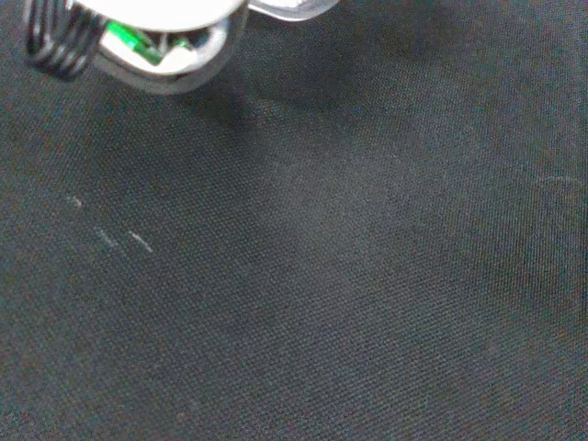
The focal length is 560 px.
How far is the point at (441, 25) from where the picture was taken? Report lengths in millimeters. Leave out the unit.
153
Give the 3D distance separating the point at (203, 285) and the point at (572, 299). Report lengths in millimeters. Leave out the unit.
83
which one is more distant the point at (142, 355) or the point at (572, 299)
point at (572, 299)
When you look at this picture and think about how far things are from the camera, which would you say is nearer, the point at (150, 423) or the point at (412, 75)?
point at (150, 423)
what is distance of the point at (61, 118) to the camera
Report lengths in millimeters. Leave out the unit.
116
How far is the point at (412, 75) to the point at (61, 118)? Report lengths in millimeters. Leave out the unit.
84
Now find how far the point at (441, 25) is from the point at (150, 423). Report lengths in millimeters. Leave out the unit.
122
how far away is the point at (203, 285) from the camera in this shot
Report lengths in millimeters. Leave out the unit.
110
